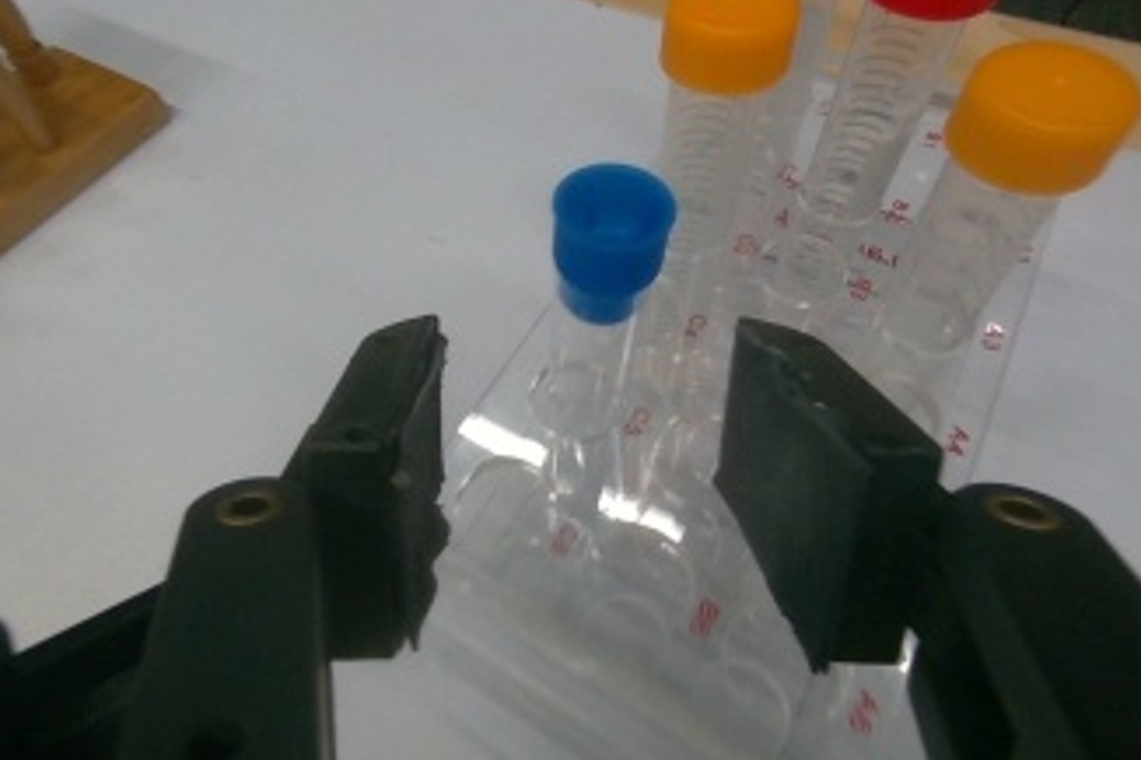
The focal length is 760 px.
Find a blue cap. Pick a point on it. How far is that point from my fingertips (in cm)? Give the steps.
Where the fingertips would meet: at (569, 383), depth ≈ 11.2 cm
Blue cap: at (610, 197), depth ≈ 10.3 cm
Forward = object depth − fingertip depth = 10.3 − 11.2 = -0.9 cm
Right of the fingertips ≈ 0.5 cm
Down from the fingertips ≈ -2.6 cm
Total distance = √(forward² + right² + down²) = √((-0.9)² + 0.5² + (-2.6)²) = 2.8 cm
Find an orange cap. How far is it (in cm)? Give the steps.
Pixel: (729, 8)
Edge pixels: (663, 31), (796, 31)
Span in the image = 796 − 663 = 133 px
Actual span ≈ 2.0 cm
Distance = focal length × actual span / span in the image = 760 × 2.0 / 133 = 11.4 cm
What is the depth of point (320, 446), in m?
0.072
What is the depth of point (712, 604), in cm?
11.7
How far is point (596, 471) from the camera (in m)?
0.131
